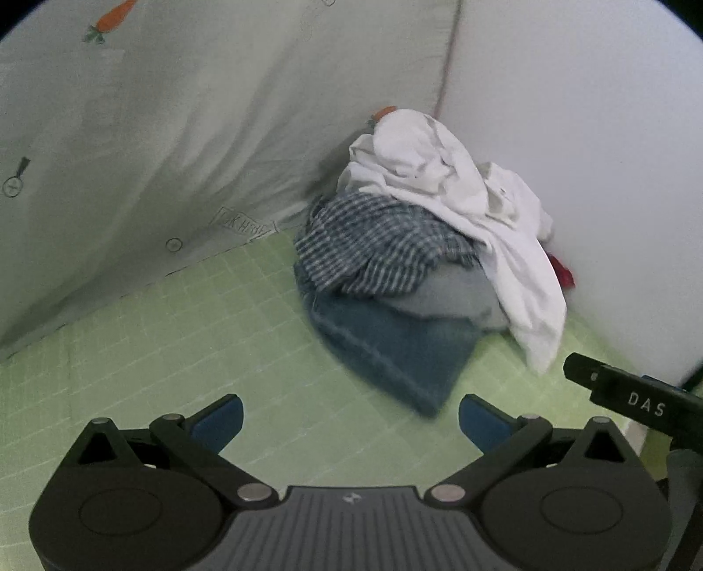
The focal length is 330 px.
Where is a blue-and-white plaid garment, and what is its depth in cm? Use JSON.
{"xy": [362, 244], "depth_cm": 40.0}
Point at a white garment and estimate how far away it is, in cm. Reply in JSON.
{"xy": [411, 159], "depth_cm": 41.5}
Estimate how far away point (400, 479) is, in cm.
30.8
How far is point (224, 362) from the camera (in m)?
0.386
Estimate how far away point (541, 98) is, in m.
0.386
